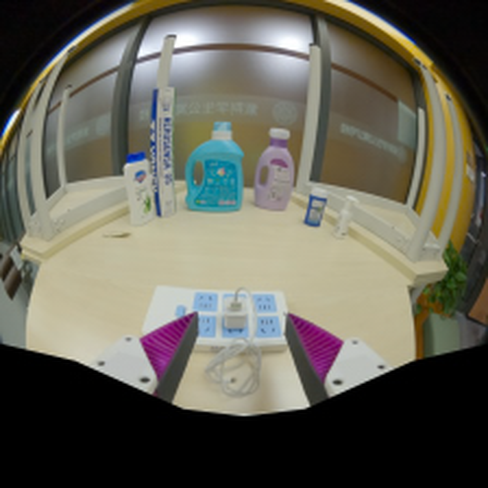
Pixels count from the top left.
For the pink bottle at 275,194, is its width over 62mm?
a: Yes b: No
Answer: a
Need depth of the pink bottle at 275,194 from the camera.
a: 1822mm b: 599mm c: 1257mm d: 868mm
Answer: b
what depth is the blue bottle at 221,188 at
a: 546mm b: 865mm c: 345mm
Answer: a
